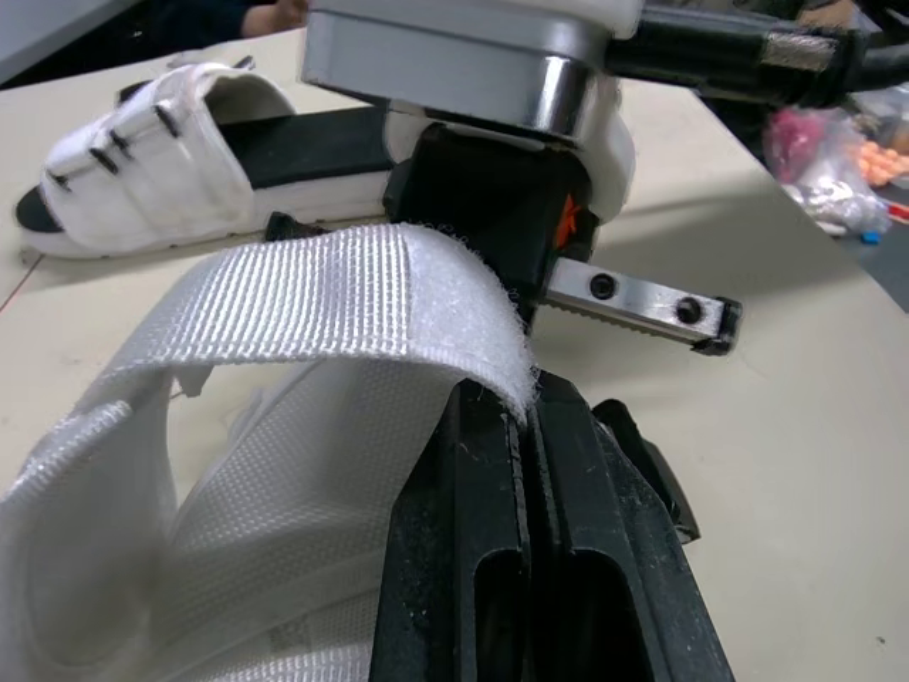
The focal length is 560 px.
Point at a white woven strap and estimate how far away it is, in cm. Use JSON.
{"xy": [147, 176], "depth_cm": 27.3}
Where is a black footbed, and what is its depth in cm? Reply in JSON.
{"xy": [286, 149], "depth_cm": 30.7}
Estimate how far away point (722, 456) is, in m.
0.164
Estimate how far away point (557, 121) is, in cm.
8.5
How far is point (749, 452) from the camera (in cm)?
16.4
